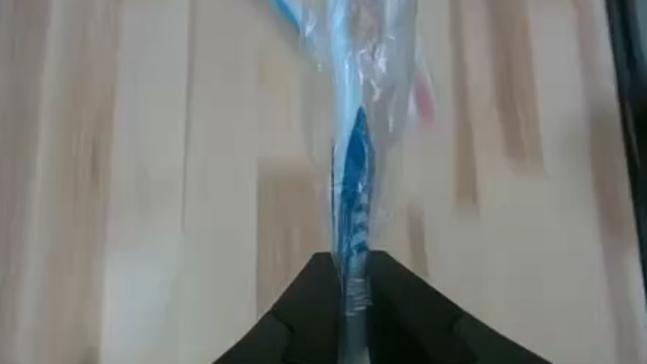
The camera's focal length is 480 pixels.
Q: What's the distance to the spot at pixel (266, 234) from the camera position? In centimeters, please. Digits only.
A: 28.1
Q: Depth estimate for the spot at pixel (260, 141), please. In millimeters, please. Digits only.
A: 291
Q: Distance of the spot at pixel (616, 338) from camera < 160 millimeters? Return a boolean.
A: false
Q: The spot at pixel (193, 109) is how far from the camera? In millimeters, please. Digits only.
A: 292
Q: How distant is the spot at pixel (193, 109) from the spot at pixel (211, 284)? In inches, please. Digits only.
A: 4.2
